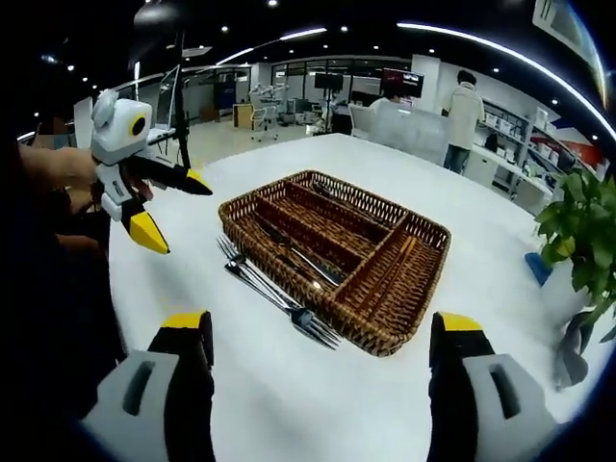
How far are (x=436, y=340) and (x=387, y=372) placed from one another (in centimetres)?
14.2

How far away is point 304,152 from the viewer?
754 mm

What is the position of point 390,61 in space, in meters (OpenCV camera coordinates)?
(1.777, -4.113, 3.620)

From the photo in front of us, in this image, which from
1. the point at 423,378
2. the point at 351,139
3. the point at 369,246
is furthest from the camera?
the point at 351,139

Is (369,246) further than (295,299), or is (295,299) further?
(369,246)

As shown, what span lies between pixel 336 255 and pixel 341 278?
34 mm

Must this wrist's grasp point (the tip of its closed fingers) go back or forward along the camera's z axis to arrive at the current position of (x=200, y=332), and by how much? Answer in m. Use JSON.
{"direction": "back", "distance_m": 0.051}

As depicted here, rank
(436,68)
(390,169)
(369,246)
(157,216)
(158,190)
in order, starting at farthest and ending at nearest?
(436,68) → (390,169) → (158,190) → (157,216) → (369,246)

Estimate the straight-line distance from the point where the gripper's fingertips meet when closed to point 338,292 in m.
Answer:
0.088

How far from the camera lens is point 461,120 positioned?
1462 mm

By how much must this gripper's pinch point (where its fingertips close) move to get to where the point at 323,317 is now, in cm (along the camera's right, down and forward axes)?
(-0.6, 5.3, 9.5)

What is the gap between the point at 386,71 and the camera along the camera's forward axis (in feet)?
7.197

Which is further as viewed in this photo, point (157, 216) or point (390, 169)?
point (390, 169)

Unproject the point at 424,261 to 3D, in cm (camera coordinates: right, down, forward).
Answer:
(18.3, 6.3, 31.5)

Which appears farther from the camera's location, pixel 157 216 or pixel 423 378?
pixel 157 216

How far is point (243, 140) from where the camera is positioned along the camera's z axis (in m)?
3.582

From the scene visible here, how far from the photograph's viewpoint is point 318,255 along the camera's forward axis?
12.39 inches

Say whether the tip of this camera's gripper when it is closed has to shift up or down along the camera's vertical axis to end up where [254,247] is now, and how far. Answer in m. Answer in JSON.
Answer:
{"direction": "up", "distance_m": 0.024}

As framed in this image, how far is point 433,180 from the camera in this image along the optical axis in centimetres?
65.2

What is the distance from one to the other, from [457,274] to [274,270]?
12.21 inches

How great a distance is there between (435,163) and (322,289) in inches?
36.40

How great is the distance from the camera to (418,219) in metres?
0.350

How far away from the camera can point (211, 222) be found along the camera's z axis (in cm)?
36.8

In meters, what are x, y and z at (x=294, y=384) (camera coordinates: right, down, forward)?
(-0.026, 0.167, 0.163)

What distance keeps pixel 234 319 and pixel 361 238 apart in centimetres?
24.2

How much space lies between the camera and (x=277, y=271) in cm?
25.0

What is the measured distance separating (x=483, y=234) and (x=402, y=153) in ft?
2.078
